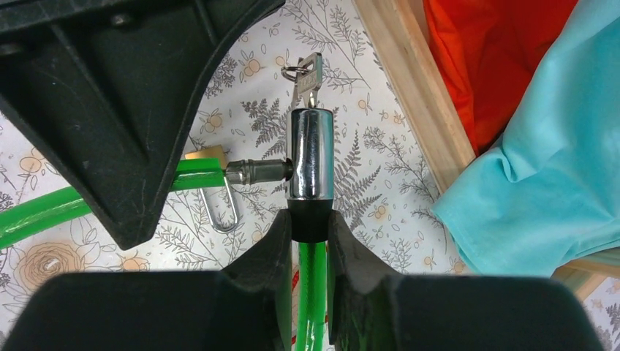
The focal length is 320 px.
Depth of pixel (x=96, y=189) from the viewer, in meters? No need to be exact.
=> 0.11 meters.
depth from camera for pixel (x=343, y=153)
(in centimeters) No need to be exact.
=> 30 centimeters.
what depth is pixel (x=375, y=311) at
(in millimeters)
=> 43 millimeters.
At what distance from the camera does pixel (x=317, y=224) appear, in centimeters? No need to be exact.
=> 14 centimeters.
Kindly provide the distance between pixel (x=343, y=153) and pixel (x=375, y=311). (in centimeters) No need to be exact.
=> 26 centimeters.
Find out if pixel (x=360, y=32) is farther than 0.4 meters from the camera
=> No.
